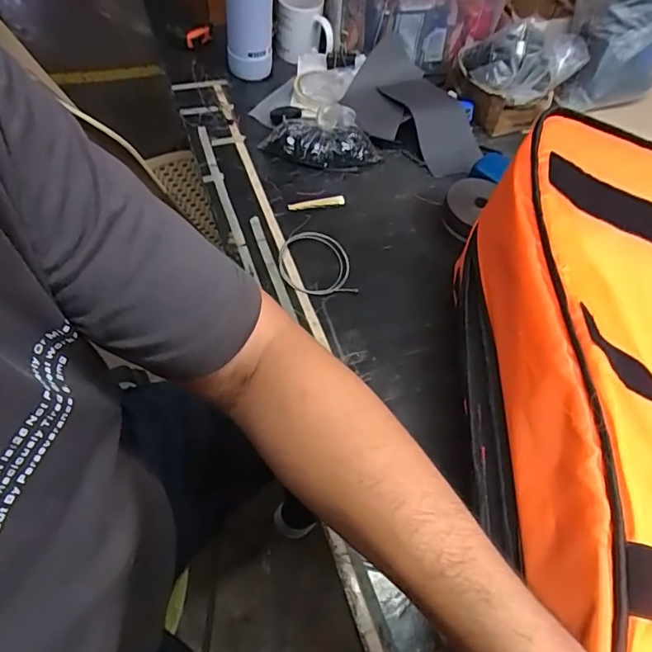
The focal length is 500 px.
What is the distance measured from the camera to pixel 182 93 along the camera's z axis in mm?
879

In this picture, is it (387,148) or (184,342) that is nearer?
(184,342)

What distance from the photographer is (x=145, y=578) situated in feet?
1.25

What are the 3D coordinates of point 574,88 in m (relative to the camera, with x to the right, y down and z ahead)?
(0.428, -0.408, 0.864)

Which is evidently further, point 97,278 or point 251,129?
point 251,129

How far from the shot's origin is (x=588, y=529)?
0.999 ft

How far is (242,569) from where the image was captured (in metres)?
1.13

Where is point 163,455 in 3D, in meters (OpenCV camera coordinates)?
(-0.201, 0.160, 0.623)

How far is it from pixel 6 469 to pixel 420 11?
0.91 m

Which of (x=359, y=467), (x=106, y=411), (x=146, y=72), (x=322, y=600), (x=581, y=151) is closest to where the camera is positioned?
(x=359, y=467)

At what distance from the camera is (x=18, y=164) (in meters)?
0.22

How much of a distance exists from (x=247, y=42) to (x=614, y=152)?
623 mm

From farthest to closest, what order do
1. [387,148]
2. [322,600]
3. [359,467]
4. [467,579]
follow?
[322,600] > [387,148] > [359,467] > [467,579]

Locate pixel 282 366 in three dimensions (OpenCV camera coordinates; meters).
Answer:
(-0.026, 0.024, 0.303)

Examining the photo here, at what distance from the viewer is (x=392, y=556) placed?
0.26 m

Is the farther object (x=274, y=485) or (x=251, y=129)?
(x=274, y=485)

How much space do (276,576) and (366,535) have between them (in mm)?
971

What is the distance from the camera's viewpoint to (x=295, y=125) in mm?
774

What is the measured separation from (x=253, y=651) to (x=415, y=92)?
1.14 metres

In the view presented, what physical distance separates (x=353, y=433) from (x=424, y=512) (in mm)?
57

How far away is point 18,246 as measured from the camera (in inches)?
8.92

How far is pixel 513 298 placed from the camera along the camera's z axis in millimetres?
431

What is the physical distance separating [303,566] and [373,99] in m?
0.98
